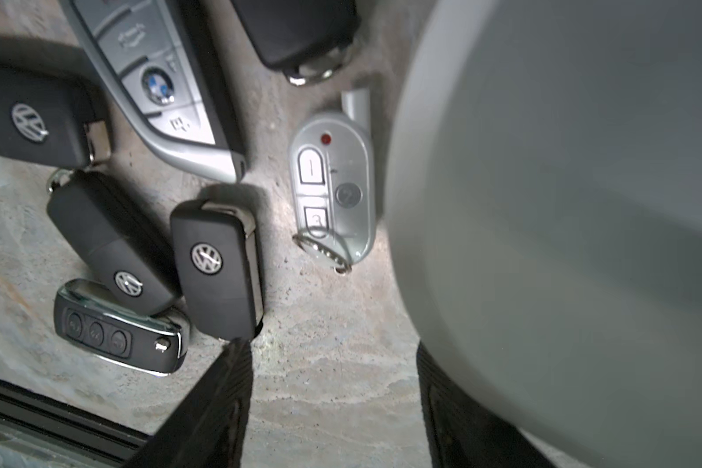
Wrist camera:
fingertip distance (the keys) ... 6.5cm.
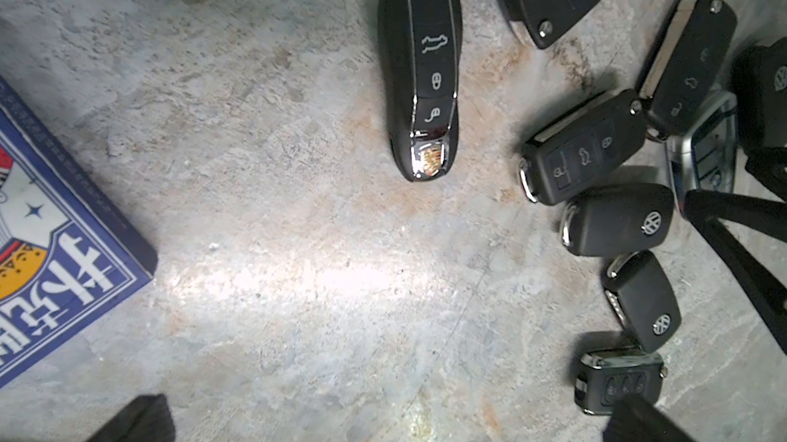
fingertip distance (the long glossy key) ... 10.3cm.
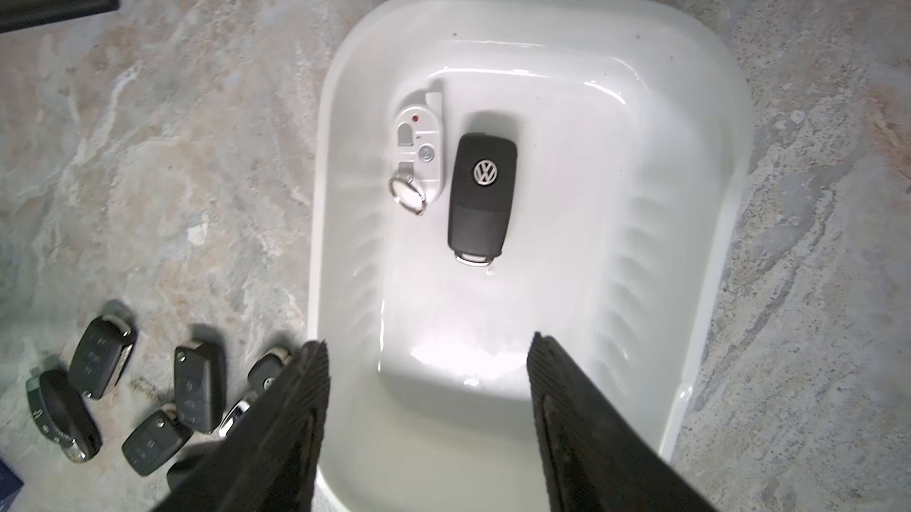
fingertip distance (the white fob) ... 12.9cm.
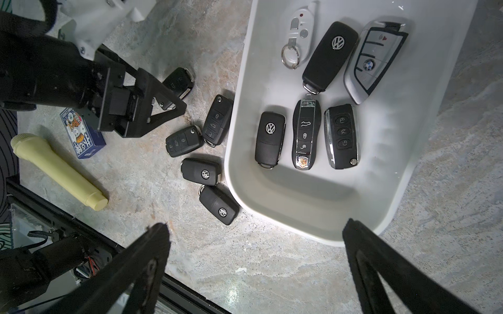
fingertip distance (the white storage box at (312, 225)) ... 11.1cm.
